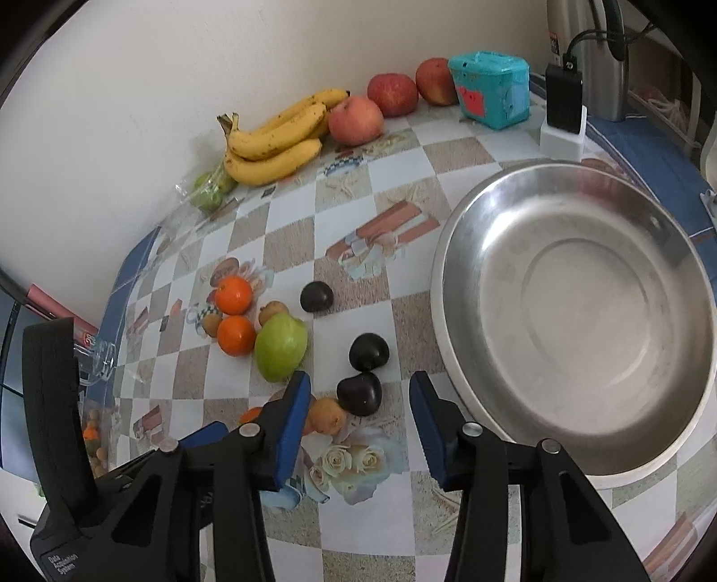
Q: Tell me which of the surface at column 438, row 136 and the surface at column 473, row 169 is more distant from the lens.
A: the surface at column 438, row 136
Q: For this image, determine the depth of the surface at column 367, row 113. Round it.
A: 27 cm
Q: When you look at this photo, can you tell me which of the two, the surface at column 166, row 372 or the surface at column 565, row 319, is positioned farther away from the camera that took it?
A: the surface at column 166, row 372
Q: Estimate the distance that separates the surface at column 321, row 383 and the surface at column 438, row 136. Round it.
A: 29 cm
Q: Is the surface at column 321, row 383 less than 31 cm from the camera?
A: yes
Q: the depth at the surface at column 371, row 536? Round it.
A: 13 cm
